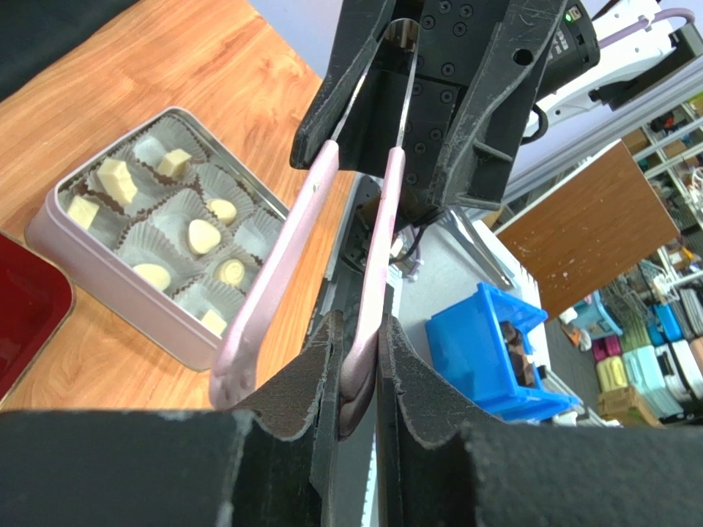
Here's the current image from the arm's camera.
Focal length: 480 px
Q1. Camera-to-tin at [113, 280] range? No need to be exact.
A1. 351 millimetres

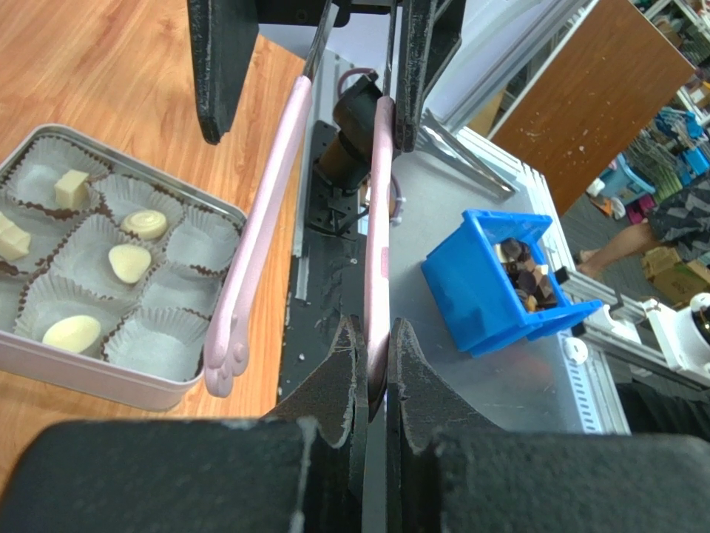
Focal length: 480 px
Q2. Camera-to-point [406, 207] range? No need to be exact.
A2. 700 millimetres

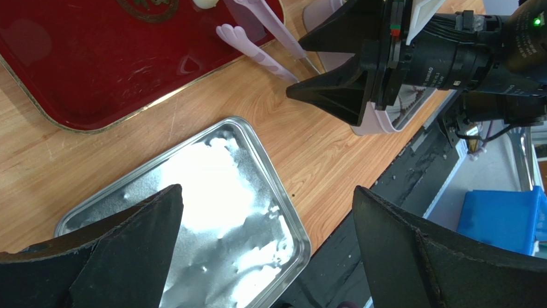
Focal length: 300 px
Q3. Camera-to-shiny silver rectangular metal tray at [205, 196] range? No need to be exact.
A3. 277 millimetres

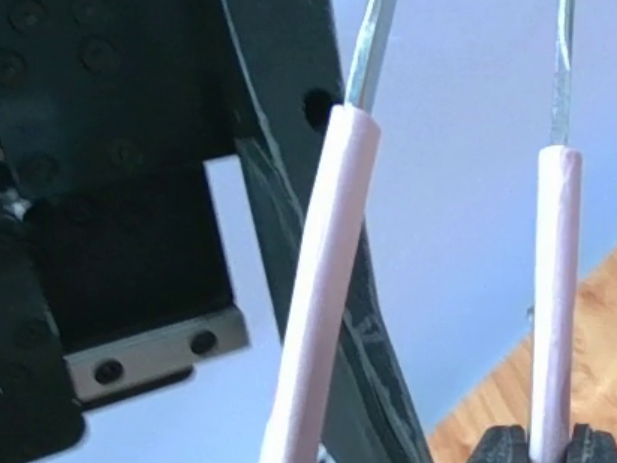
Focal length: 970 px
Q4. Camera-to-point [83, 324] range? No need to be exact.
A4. 209 millimetres

